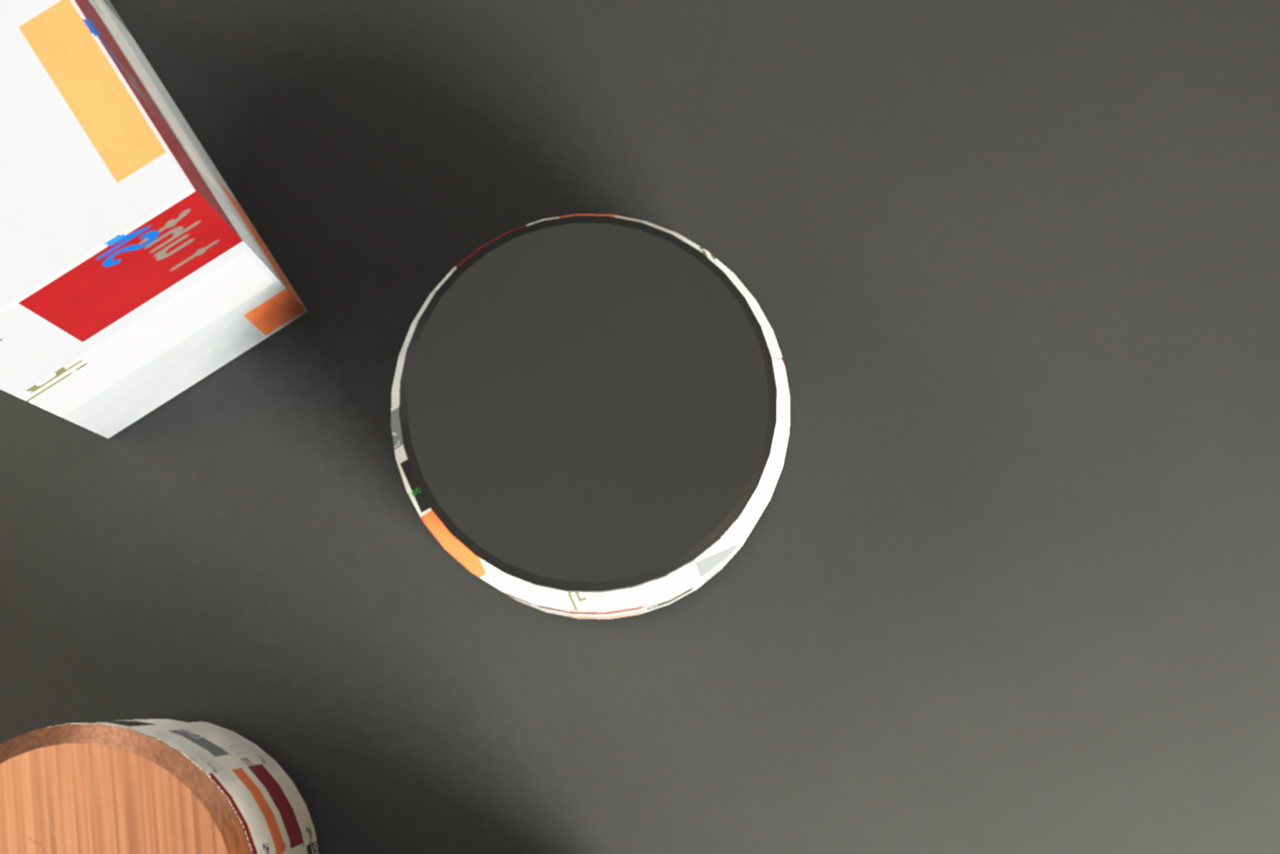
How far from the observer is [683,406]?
22.61 inches

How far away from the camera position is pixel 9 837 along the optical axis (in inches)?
21.69

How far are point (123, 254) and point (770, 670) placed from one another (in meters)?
0.217

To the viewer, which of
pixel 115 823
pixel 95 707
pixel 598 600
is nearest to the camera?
pixel 115 823

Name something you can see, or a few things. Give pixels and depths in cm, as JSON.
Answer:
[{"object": "jar", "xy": [590, 414], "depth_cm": 57.4}]

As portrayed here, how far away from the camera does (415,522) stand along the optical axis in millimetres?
667

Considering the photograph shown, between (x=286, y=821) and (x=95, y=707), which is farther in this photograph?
(x=95, y=707)

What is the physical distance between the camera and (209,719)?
0.662m

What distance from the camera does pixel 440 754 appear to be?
661 mm

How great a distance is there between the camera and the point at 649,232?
0.578 metres

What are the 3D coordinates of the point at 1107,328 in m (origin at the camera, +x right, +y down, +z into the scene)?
(0.117, -0.025, 0.671)

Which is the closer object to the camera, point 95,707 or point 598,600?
point 598,600

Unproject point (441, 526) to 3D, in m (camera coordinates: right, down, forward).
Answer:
(-0.044, 0.022, 0.589)

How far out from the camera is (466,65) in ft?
2.225

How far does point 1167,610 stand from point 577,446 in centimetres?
17.5

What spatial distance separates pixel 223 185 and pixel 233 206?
0.022 meters

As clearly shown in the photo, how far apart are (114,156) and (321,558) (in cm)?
17.9

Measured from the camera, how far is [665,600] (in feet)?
2.039
